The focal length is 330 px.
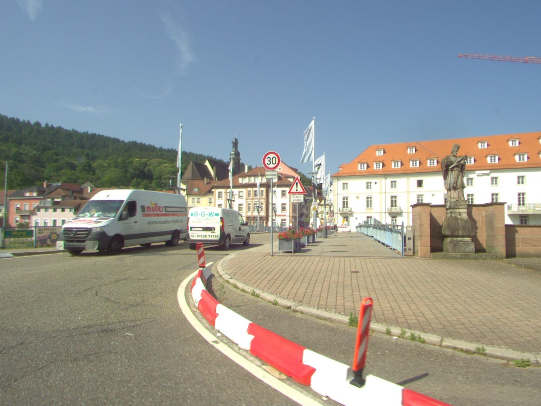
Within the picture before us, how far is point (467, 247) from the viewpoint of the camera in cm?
961

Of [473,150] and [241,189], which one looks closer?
[473,150]

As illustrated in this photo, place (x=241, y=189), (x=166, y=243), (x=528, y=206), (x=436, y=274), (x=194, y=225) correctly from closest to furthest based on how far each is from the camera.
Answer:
1. (x=436, y=274)
2. (x=194, y=225)
3. (x=166, y=243)
4. (x=528, y=206)
5. (x=241, y=189)

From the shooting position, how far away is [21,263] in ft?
34.0

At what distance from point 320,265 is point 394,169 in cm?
5742

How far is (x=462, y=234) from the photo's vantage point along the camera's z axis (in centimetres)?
970

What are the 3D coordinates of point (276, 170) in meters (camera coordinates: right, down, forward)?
(0.21, -1.04, 11.03)

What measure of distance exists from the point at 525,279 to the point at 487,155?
5946 cm

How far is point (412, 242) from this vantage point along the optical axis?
10.6 meters

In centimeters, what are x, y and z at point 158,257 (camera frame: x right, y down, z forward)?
(-380, 179, 1149)

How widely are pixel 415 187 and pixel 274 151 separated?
5472cm

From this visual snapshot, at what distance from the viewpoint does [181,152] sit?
2697 cm

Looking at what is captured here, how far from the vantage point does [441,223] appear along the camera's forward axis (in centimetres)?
1053

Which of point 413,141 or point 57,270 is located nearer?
point 57,270

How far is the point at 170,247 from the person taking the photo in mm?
15484

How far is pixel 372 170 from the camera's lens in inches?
2479

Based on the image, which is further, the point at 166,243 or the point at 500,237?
the point at 166,243

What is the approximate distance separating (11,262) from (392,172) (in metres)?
59.1

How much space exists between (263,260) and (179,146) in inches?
763

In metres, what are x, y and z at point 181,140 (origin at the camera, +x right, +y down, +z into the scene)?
(-7.09, -4.80, 27.03)

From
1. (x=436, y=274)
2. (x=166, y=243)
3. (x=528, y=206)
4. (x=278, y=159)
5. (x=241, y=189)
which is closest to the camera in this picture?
(x=436, y=274)

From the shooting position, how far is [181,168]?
88.4ft

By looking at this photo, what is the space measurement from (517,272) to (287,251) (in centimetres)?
693
